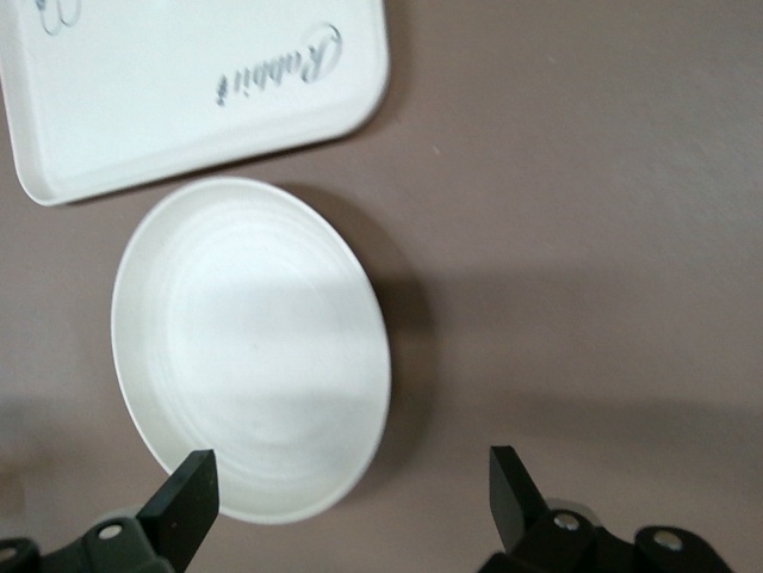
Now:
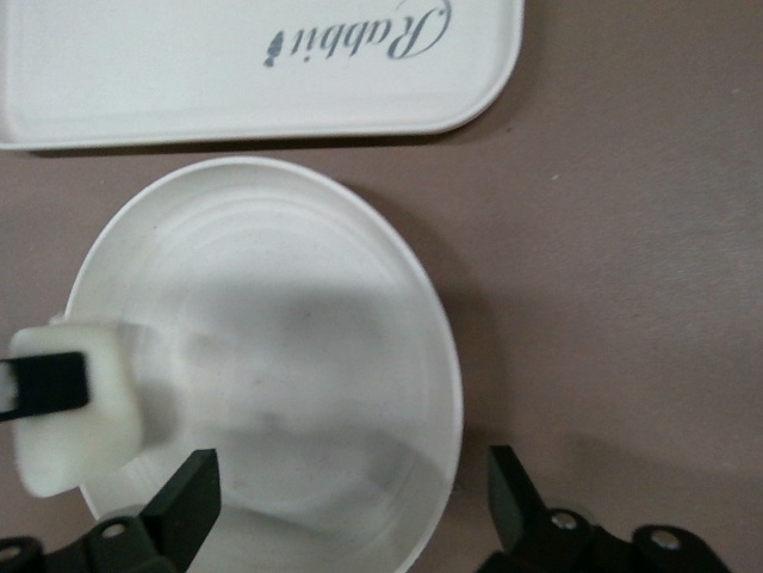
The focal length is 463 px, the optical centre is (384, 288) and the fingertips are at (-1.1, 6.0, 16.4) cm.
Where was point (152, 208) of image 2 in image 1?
[155, 231]
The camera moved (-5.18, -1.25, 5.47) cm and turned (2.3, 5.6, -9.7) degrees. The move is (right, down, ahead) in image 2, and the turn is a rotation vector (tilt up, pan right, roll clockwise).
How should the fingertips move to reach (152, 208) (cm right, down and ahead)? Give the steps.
Match in image 1: (155, 231)
Lens distortion: small
With the camera's turn undone = (155, 231) rotated by (-2.3, -5.6, 9.7) degrees = (110, 204)
Disparity in x = 110 - 152 = -42 px
Pixels from centre = 110 - 384 = -274 px
Depth = (focal length * move right - pixels from centre * move ahead) / disparity = (463 * (-5.18) - (-274) * 5.47) / (-42) = (-2398.34 - (-1498.78)) / (-42) = -899.56 / (-42) = 21.4 cm
Right of the camera = (x - centre x) * depth / focal length = (152 - 384) * 21.4 / 463 = -10.7 cm
Down from the camera = (y - centre y) * depth / focal length = (208 - 288) * 21.4 / 463 = -3.7 cm
Offset = (right, down, depth) - fingertips = (-10.7, -3.7, 21.4) - (-1.1, 6.0, 16.4) = (-9.6, -9.7, 5.0) cm
Would the fingertips close on that exact spot? no
